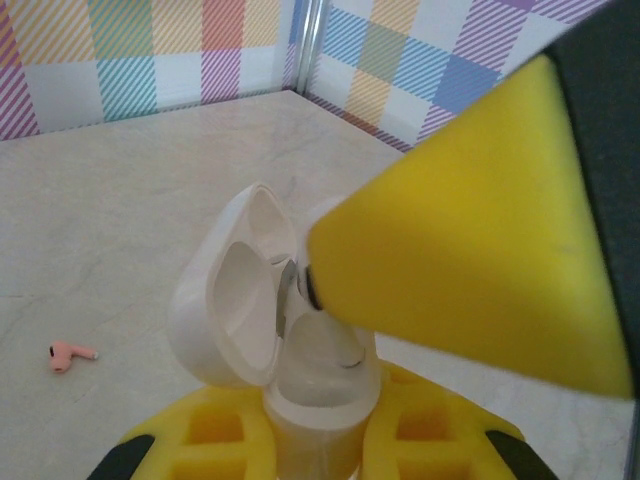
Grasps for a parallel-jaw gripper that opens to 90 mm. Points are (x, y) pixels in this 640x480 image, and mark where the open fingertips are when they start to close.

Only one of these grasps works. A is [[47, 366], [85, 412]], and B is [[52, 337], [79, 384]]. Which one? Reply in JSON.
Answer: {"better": "B", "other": "finger_hits_object"}

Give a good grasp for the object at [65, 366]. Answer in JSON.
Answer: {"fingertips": [[52, 333], [81, 387]]}

